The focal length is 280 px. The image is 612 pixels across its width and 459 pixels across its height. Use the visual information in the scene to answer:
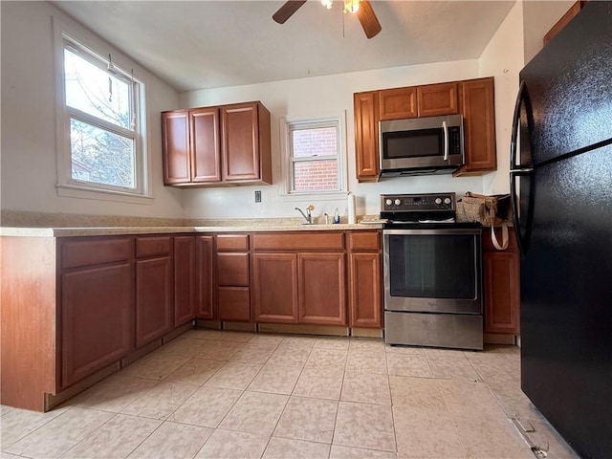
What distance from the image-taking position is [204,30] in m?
2.19

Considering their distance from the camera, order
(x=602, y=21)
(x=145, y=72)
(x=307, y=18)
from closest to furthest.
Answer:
(x=602, y=21) → (x=307, y=18) → (x=145, y=72)

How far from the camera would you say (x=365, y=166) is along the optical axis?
2.62m

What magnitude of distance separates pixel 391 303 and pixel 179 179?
2410mm

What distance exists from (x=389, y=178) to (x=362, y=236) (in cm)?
88

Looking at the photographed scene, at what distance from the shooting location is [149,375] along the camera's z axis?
5.77 ft

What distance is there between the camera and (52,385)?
1397mm

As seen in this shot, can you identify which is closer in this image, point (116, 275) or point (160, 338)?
point (116, 275)

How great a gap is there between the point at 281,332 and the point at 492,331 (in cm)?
166

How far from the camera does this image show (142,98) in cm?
274

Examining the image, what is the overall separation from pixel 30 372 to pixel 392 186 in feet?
9.60

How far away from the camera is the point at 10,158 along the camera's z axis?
66.6 inches

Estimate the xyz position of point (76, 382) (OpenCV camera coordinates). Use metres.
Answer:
(-1.24, 0.83, 1.51)

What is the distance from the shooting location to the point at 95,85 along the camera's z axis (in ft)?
7.63

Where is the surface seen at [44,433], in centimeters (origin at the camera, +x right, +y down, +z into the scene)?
(-118, 92, 126)

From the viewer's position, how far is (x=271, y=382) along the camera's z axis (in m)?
1.65

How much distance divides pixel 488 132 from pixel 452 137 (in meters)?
0.30

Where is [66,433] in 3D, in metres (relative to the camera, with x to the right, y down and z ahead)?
(-1.08, 0.92, 1.26)

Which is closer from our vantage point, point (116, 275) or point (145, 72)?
point (116, 275)

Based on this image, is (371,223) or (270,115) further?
(270,115)

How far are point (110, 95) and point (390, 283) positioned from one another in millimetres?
2902

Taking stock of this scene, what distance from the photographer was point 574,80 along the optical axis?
992 mm

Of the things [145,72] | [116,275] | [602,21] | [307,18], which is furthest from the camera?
[145,72]
